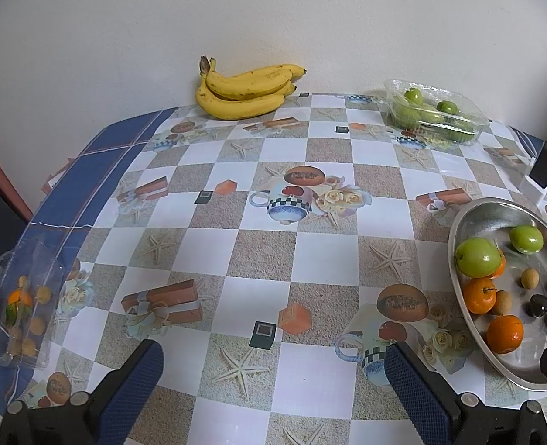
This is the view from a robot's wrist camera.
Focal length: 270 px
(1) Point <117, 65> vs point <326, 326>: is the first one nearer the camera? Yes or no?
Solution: No
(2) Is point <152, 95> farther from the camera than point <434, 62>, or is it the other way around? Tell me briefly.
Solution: Point <152, 95>, it's more distant.
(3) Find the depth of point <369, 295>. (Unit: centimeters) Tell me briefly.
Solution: About 23.3 centimeters from the camera.
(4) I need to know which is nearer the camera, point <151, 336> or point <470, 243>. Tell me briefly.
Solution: The nearer one is point <470, 243>.
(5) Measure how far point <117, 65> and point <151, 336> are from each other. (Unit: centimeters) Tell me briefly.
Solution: Somewhere around 64.6 centimeters.
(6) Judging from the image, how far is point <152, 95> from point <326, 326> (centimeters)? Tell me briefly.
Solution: Around 64.5 centimeters.
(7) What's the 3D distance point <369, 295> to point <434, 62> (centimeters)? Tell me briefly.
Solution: Roughly 51.0 centimeters.
